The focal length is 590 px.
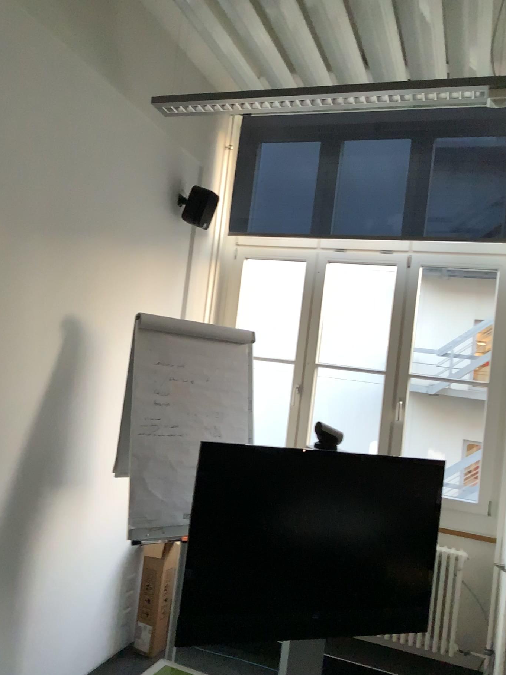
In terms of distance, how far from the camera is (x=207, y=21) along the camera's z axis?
2.79 metres

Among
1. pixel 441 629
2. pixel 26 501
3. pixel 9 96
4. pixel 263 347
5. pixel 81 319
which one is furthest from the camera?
pixel 263 347

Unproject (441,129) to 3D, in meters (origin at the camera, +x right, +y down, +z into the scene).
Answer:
(1.23, -1.35, 3.84)

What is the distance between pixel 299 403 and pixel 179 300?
3.77 ft

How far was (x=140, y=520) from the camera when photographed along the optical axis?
115 inches

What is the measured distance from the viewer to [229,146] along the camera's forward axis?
4.12 metres

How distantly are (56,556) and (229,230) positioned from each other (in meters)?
2.44

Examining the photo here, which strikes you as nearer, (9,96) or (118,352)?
(9,96)

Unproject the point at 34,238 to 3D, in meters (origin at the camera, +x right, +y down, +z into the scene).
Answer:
(-0.92, -0.42, 2.49)

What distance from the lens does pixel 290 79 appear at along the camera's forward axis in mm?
3345

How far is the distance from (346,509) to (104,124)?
2.17 m

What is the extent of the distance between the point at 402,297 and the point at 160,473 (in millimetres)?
1969

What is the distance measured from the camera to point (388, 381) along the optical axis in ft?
12.8

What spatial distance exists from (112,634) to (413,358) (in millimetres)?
2444

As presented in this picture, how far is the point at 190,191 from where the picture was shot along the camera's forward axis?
3669 mm

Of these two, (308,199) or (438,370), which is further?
(308,199)

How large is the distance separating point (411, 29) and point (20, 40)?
1667 mm

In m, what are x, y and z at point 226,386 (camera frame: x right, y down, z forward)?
(-0.14, 0.26, 3.17)

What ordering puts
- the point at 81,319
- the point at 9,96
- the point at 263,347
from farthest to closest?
the point at 263,347 > the point at 81,319 > the point at 9,96

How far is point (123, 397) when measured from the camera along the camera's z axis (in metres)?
3.03

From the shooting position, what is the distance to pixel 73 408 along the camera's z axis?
287cm

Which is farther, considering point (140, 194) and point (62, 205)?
point (140, 194)

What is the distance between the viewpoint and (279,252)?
4.22m
